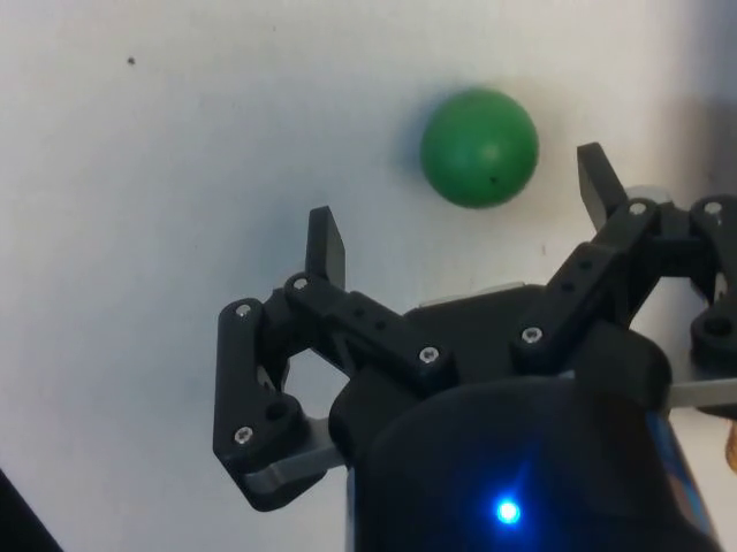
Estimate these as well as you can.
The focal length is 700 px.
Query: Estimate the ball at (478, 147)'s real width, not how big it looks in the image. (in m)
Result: about 0.043 m
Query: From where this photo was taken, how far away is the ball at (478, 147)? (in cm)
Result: about 24.5 cm
